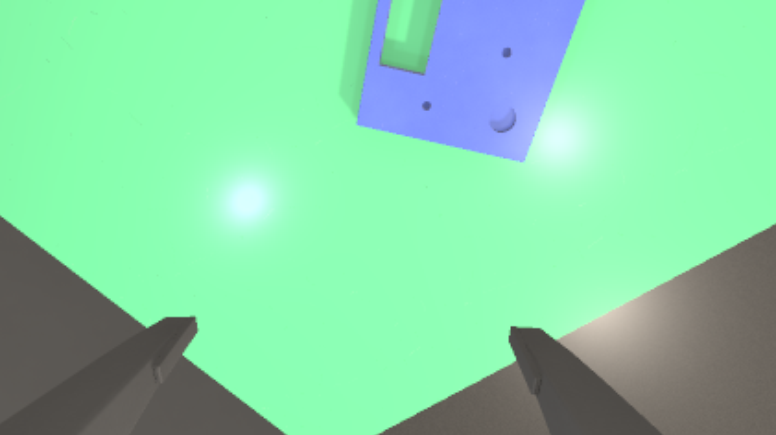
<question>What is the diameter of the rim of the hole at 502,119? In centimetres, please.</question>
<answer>2.1 cm.</answer>
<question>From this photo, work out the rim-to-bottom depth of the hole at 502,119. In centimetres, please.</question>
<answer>0.5 cm.</answer>
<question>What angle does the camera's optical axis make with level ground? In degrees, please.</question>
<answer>65 deg.</answer>
